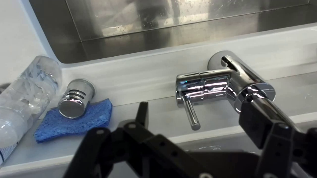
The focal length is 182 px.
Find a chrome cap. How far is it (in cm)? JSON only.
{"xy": [76, 98], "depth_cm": 26.8}
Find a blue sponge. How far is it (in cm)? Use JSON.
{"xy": [99, 116], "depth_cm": 27.9}
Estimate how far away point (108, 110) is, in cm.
31.0
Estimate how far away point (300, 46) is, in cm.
32.0
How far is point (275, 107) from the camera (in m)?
0.201
